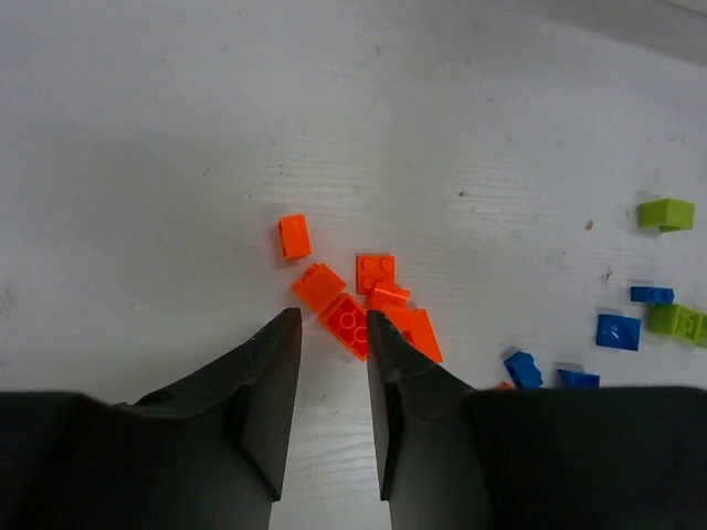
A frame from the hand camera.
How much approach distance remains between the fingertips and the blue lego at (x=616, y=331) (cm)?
Roughly 2.6 cm.
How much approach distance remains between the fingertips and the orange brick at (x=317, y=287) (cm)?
Roughly 1.7 cm.
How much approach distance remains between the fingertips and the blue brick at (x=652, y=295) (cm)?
Roughly 4.0 cm.
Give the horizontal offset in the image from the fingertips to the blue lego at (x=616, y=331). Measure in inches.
5.2 in right to line up with the blue lego at (x=616, y=331).
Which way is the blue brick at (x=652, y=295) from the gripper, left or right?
Right.
